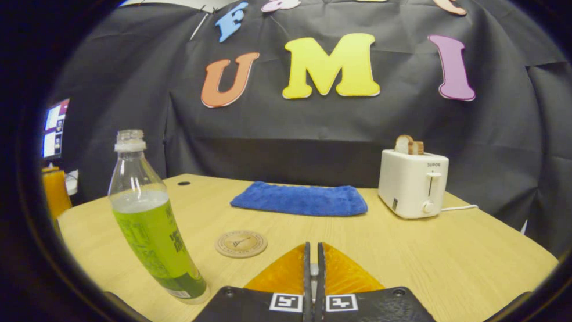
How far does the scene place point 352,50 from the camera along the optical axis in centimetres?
54.9

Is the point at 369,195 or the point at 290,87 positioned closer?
the point at 369,195

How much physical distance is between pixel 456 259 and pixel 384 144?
18.08 inches

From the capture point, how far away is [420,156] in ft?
1.10

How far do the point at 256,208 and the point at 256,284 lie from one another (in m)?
0.36

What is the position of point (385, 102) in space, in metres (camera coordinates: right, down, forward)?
(0.320, -0.223, 0.520)

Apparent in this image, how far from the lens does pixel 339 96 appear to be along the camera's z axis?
58.7cm

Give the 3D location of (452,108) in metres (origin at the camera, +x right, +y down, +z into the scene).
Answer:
(0.540, -0.205, 0.404)

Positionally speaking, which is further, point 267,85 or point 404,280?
point 267,85

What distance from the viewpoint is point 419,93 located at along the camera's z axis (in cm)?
45.5

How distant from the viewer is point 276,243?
0.29 meters

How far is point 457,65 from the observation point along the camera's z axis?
1.120 ft

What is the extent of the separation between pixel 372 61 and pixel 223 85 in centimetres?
65.8

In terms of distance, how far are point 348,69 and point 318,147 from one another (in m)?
0.34

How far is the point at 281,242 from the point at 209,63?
3.419 ft

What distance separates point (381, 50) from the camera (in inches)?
19.65

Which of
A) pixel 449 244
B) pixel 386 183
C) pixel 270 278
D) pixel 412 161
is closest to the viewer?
pixel 270 278

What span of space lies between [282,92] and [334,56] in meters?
0.26

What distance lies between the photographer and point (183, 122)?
0.86 metres

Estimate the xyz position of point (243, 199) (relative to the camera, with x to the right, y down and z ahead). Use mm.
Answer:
(-118, 114, 481)

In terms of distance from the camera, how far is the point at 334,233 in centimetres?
31.5

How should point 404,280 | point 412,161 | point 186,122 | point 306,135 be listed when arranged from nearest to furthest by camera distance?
point 404,280 < point 412,161 < point 306,135 < point 186,122
